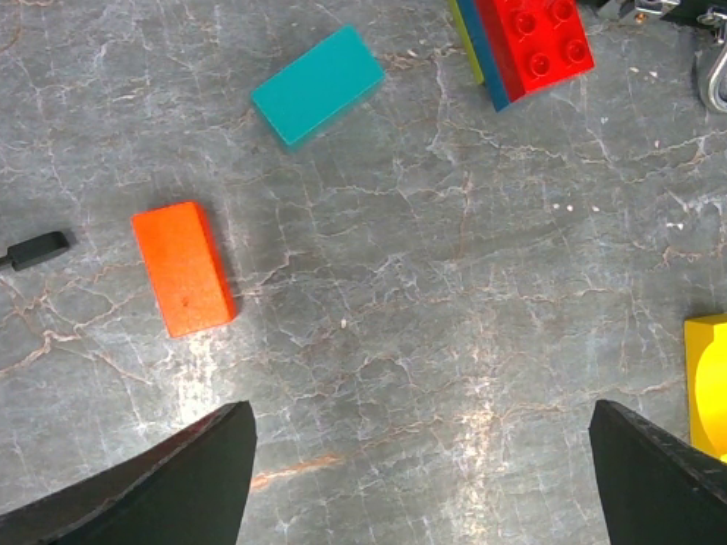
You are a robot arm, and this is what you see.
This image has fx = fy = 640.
The real width of the teal brick at (331, 76) is roughly 0.026 m.
Along the camera's viewing axis, the teal brick at (331, 76) is 0.254 m out.
The physical length of the teal brick at (331, 76) comes to roughly 0.049 m.
